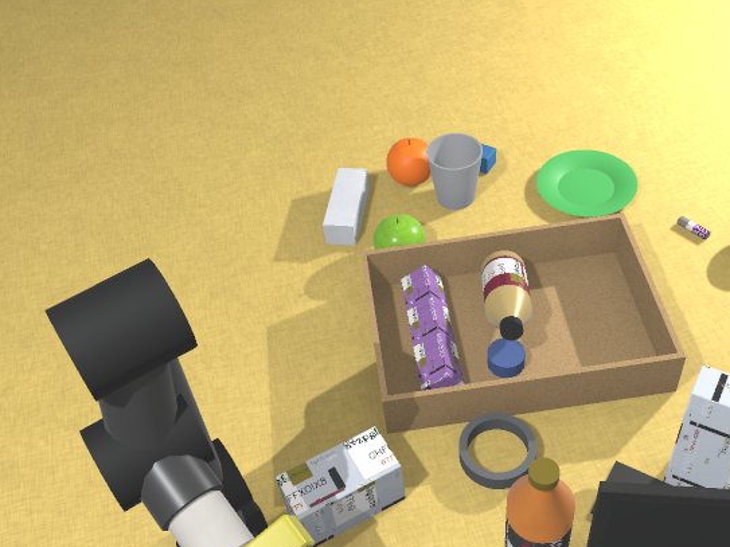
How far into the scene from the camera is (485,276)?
123.6cm

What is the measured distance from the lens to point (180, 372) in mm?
768

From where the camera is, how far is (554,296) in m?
1.27

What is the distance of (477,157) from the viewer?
54.52 inches

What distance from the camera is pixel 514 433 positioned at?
44.55 inches

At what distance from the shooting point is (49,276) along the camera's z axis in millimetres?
1409

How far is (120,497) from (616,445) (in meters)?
0.64

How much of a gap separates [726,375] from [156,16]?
141.8 centimetres

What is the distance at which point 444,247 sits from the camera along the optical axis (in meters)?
1.27

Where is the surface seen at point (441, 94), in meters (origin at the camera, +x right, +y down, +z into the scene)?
(0.139, -0.323, 1.619)

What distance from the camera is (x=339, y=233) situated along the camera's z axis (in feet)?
4.50

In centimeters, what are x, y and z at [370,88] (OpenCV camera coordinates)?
(1.0, -34.2, 165.3)

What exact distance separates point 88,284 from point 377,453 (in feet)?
1.96

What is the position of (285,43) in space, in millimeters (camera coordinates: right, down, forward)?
(-157, -455, 1778)

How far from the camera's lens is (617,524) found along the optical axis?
2.024ft
